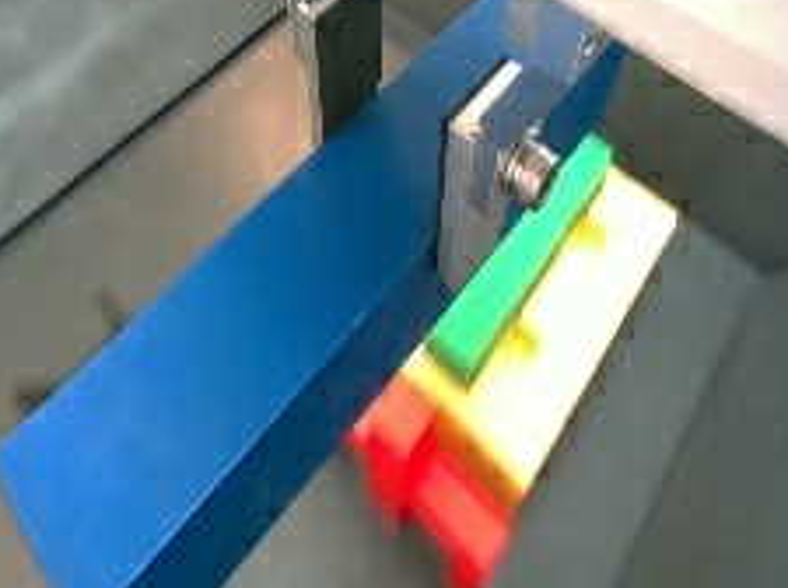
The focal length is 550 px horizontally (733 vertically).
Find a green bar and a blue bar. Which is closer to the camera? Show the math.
Green bar: at (478, 320), depth ≈ 37.2 cm
Blue bar: at (162, 467), depth ≈ 10.4 cm
Comparison: 10.4 < 37.2
Closer: blue bar
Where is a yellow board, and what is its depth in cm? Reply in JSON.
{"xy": [520, 404], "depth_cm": 37.6}
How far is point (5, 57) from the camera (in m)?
0.50
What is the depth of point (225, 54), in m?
0.61
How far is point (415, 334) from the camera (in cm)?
14.4
